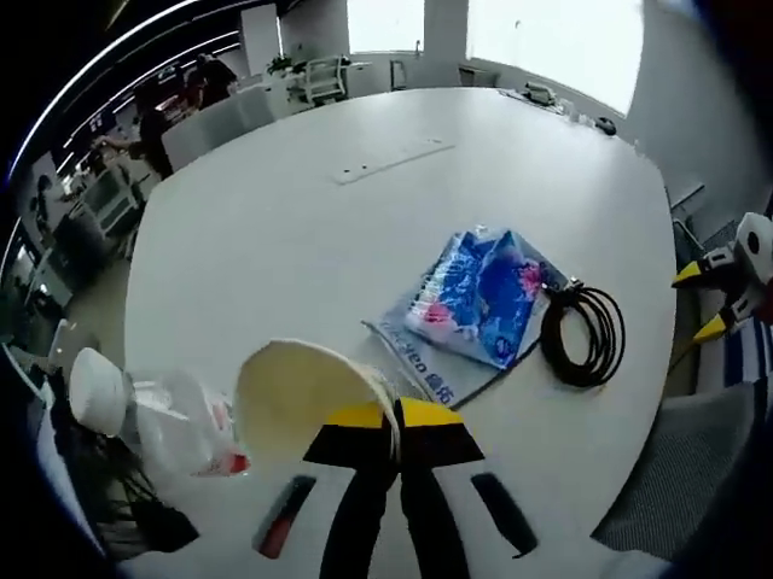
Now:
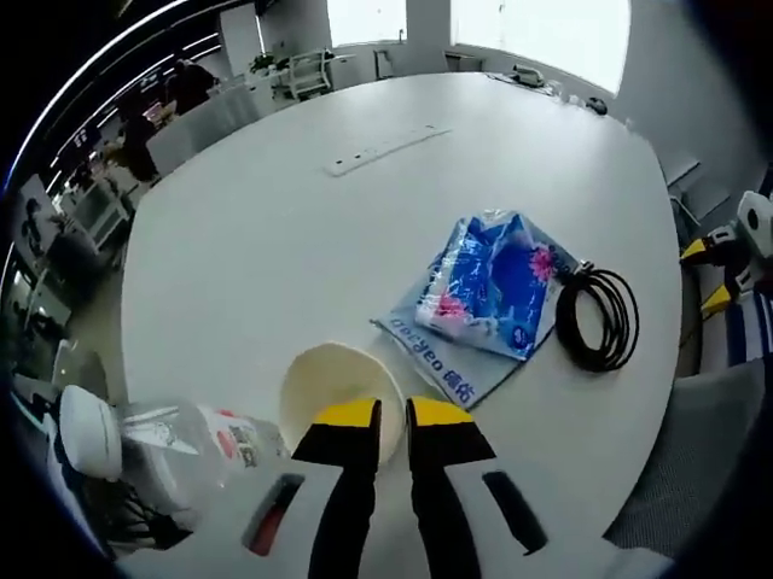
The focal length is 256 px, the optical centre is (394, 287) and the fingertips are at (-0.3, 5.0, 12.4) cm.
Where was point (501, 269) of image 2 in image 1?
[489, 282]
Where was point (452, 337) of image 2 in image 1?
[437, 342]
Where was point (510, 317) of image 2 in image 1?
[495, 328]
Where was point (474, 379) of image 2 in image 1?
[454, 383]
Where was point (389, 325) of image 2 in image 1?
[379, 327]
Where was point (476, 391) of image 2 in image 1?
[456, 394]
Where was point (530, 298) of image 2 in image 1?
[516, 311]
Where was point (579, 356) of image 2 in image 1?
[562, 370]
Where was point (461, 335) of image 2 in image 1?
[446, 341]
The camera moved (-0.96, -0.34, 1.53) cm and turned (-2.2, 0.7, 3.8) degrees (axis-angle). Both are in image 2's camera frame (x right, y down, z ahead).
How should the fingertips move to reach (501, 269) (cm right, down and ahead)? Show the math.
Same point in image 1: (489, 282)
Lens distortion: too large to triangulate
Depth: about 21.9 cm
Right of the camera: about 9.9 cm
Down from the camera: about -1.7 cm
From the fingertips = (right, down, depth) - fingertips = (9.9, -1.7, 21.9) - (-0.3, 5.0, 12.4) = (10.2, -6.7, 9.5) cm
Between the fingers? no
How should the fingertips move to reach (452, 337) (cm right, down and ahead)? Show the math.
Same point in image 1: (437, 342)
Lens distortion: small
Without the rotation = (437, 342) rotated by (2.2, -0.7, -3.8) degrees = (437, 329)
Disparity in x = 437 - 452 = -15 px
Pixels from centre = 437 - 394 = 43 px
Depth = (focal length * move right - pixels from centre * move ahead) / disparity = (256 * (-0.96) - 43 * 1.53) / (-15) = (-245.76 - 65.79) / (-15) = -311.55 / (-15) = 20.8 cm
Right of the camera: about 4.9 cm
Down from the camera: about 4.2 cm
From the fingertips = (right, down, depth) - fingertips = (4.9, 4.2, 20.8) - (-0.3, 5.0, 12.4) = (5.2, -0.8, 8.4) cm
Between the fingers? no
